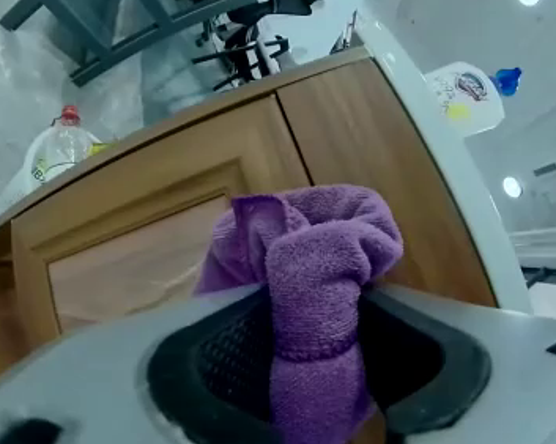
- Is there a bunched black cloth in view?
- nope
- From this vantage point, how far off is point x=377, y=270, in m? Roughly is fine.
- 0.10 metres
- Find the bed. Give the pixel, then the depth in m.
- can't see any bed
- Do you have the cloth in sight?
- yep
- Find the difference in distance from the camera, point x=492, y=29 versus point x=301, y=205. (in m) Roughly is fine.
- 2.06 metres
